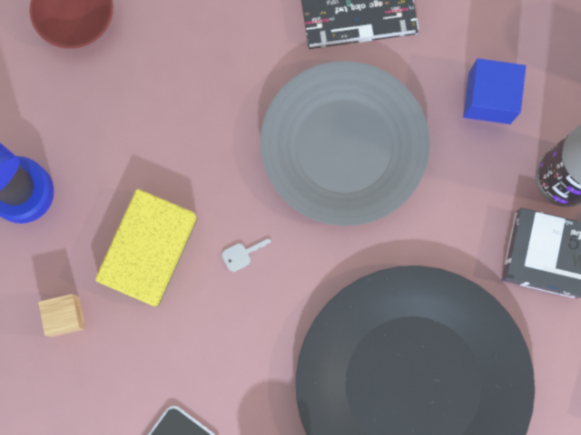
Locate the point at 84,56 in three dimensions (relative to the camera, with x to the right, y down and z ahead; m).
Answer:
(-0.233, -0.182, 1.162)

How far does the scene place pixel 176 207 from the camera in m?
1.11

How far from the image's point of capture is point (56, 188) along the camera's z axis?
1.14m

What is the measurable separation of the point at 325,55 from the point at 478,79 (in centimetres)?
17.7

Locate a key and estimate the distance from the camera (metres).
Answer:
(241, 256), 1.124 metres

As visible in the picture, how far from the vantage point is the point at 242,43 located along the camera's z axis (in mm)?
1166

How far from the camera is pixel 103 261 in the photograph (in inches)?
43.23

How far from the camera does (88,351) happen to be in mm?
1111

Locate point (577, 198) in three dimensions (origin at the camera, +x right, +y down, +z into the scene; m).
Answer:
(0.304, -0.020, 1.086)

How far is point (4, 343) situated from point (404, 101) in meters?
0.51

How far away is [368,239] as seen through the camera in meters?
1.13

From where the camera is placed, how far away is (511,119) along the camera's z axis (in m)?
1.13

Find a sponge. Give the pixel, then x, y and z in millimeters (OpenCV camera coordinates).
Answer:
(146,247), at (-154, 33, 1100)

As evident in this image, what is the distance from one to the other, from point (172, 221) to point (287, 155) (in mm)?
147

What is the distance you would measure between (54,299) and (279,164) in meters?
0.28

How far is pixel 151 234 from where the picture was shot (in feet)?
3.62
